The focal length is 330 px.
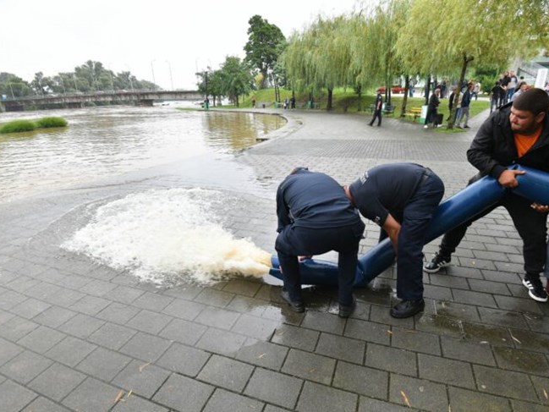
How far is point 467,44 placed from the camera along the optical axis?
415 inches

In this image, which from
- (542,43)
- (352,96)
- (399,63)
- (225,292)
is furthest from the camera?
(352,96)

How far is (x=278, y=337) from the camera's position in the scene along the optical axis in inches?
103

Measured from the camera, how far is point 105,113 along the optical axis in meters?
49.4

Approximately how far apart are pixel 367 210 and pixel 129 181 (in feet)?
22.3

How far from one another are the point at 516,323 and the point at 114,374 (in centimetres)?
309

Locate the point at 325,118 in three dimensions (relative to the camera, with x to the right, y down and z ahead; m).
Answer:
(3.79, -6.54, 24.46)

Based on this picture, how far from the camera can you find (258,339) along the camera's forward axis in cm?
260

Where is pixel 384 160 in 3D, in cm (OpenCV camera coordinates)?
(308, -128, 914)

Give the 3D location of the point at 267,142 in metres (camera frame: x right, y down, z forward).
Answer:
(-0.26, -2.57, 13.43)

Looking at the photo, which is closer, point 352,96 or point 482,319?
point 482,319

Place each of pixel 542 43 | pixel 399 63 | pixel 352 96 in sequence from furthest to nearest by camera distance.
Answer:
1. pixel 352 96
2. pixel 399 63
3. pixel 542 43

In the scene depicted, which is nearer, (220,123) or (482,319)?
(482,319)

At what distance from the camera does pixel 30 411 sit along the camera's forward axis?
6.97ft

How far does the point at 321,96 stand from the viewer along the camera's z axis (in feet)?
120

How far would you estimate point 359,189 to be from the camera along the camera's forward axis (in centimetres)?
249

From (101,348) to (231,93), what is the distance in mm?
51132

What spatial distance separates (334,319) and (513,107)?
7.22 ft

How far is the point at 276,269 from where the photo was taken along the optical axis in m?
3.31

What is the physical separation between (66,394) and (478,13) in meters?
10.8

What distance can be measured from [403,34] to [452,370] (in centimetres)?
1551

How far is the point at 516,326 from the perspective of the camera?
101 inches

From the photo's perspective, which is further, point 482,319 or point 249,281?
point 249,281
